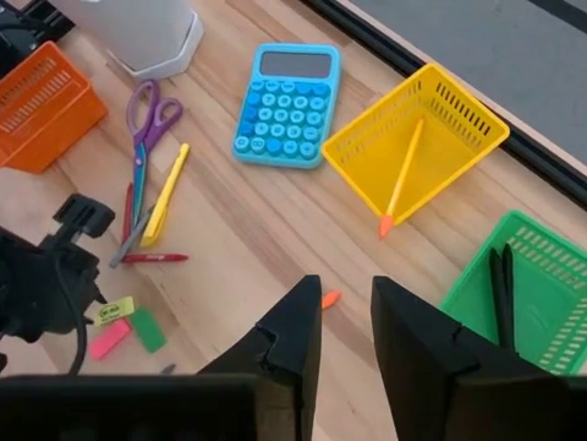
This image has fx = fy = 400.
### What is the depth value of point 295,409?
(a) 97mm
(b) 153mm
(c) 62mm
c

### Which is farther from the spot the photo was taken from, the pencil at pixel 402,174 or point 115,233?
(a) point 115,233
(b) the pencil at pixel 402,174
a

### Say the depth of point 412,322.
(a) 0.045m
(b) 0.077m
b

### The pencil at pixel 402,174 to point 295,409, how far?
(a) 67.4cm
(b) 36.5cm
b

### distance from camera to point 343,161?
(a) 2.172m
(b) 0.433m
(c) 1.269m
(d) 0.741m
b

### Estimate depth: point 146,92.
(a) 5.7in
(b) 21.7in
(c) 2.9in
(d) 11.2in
b

